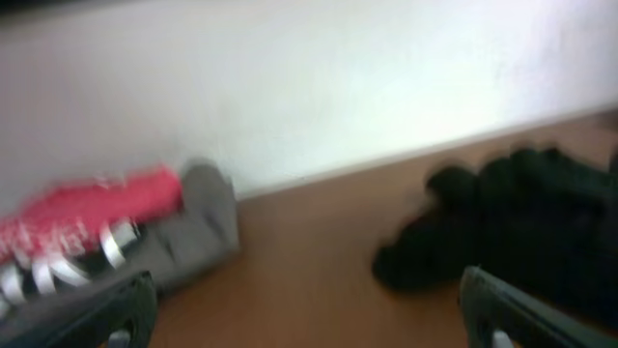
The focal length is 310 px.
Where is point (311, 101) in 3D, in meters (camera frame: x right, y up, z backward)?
(0.002, 0.137, -0.593)

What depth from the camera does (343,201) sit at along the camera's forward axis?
0.542 metres

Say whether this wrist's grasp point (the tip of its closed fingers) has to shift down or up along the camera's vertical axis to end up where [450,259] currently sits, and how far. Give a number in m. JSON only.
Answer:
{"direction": "down", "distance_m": 0.058}

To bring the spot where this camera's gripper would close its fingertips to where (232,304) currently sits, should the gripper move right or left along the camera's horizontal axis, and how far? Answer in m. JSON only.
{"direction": "left", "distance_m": 0.091}

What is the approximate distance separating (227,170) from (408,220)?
0.357 meters

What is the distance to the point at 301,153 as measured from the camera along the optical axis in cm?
62.8

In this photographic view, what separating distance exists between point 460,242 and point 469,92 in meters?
0.406

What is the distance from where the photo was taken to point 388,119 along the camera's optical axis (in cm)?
62.9

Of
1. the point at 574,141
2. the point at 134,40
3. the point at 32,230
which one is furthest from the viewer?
the point at 574,141

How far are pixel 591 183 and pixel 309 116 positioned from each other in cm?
42.5

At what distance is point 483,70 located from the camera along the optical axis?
0.619 m

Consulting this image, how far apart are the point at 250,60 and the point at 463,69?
412mm

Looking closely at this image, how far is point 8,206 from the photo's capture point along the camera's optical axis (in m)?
0.587

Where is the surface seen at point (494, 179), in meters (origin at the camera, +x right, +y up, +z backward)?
(0.235, -0.006, -0.397)

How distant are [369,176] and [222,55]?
1.134 feet

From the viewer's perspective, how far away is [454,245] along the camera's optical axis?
34.8 cm

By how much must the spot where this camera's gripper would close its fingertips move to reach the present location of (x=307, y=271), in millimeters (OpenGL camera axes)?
(-3, -88, -303)

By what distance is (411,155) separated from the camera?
0.661 metres

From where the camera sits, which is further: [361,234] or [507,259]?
[361,234]

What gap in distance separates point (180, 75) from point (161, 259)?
32.7cm

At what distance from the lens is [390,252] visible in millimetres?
381

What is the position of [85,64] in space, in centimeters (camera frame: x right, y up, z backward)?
(-37.4, 18.4, -51.5)

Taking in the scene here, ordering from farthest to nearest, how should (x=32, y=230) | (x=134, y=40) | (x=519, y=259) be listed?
(x=134, y=40), (x=32, y=230), (x=519, y=259)

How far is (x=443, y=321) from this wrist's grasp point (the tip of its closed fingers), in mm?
259

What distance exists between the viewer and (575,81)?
0.659m

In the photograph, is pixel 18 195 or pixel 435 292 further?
pixel 18 195

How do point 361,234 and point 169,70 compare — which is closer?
point 361,234
